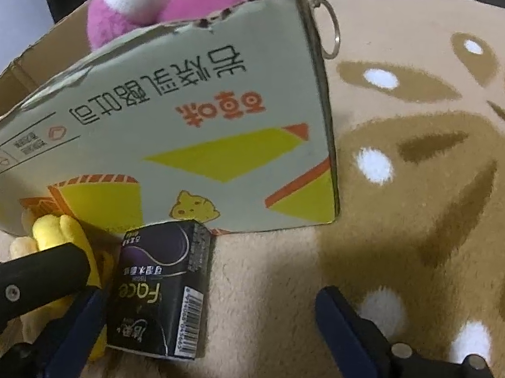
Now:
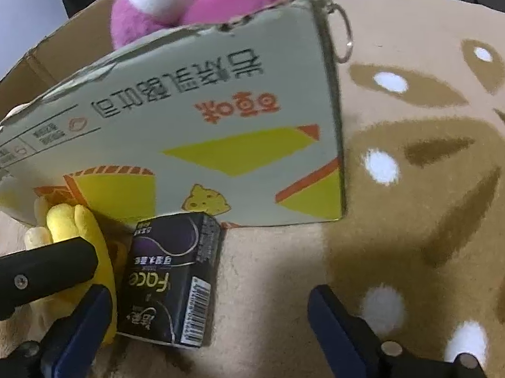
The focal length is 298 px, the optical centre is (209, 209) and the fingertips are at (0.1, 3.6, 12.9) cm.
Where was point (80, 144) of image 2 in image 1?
[61, 153]
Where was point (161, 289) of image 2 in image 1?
[152, 300]
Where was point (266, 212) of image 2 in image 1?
[257, 217]
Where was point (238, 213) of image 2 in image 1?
[227, 219]
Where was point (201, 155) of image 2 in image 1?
[186, 160]
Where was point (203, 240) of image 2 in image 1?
[194, 248]
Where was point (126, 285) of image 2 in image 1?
[116, 297]
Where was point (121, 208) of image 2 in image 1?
[107, 218]
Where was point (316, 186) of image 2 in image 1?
[307, 189]
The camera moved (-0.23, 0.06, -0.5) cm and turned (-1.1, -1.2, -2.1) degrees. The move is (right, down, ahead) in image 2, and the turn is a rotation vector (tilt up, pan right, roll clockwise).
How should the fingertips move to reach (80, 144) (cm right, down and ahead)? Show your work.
In image 1: (61, 153)
Lens distortion: too large to triangulate
Estimated depth ≈ 10.9 cm
Right of the camera ≈ -5.2 cm
Down from the camera ≈ -2.6 cm
Offset = (right, down, depth) − fingertips = (-5.2, -2.6, 10.9) − (0.1, 3.6, 12.9) = (-5.3, -6.2, -2.0) cm
Between the fingers? no
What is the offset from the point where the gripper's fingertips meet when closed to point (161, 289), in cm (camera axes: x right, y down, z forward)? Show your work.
In image 1: (152, 300)
Lens distortion: small
Without the rotation = (152, 300) rotated by (1.1, 1.2, 2.1) degrees = (156, 291)
Shift in x = 156 − 161 = -5 px, too small to triangulate
Estimated depth ≈ 13.1 cm
Right of the camera ≈ -2.2 cm
Down from the camera ≈ 3.7 cm
Offset = (right, down, depth) − fingertips = (-2.2, 3.7, 13.1) − (0.1, 3.6, 12.9) = (-2.3, 0.1, 0.2) cm
Between the fingers? maybe
